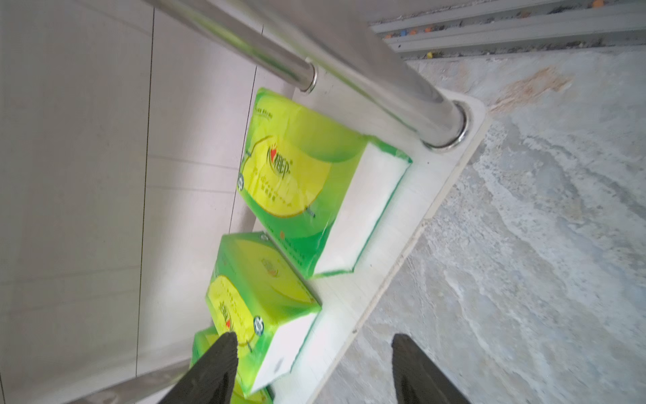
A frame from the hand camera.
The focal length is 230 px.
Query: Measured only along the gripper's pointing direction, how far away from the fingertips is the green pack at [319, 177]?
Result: 8.1cm
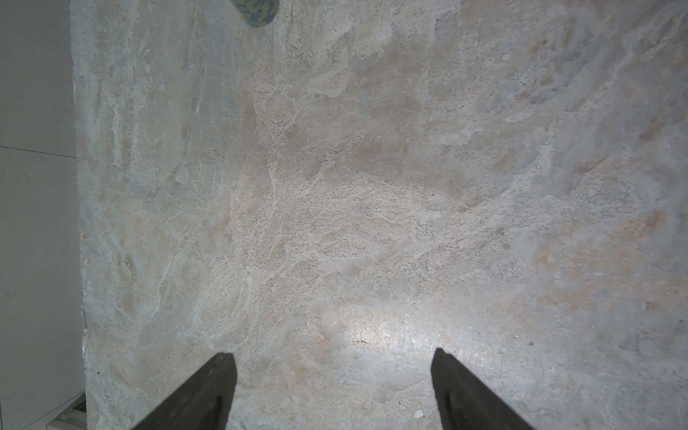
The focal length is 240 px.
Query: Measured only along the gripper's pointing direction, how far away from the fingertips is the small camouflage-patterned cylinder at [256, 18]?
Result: 20.1cm
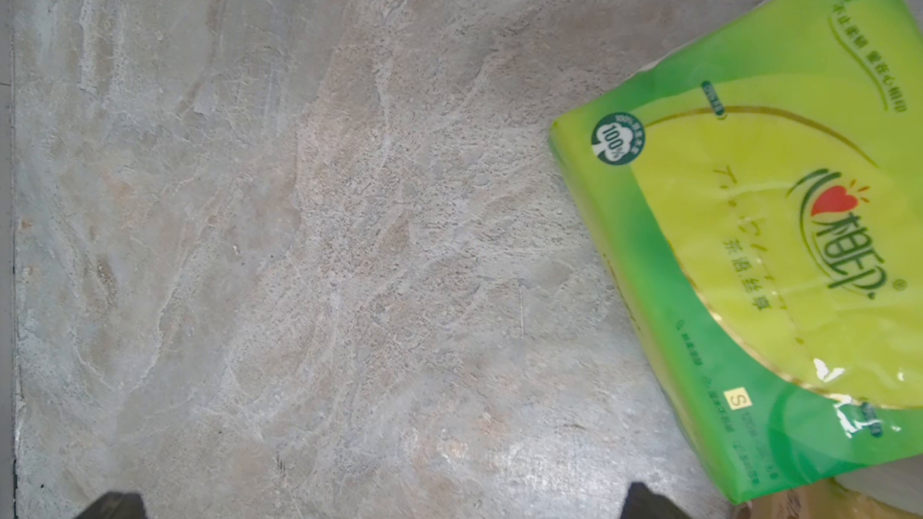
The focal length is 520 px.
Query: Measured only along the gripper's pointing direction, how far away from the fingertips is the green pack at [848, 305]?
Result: 5.7cm
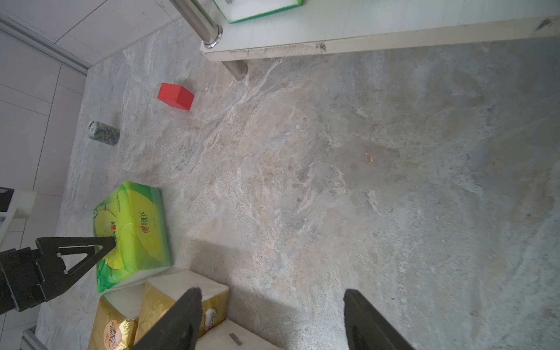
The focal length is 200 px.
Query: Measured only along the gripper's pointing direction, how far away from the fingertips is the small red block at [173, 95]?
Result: 31.0cm
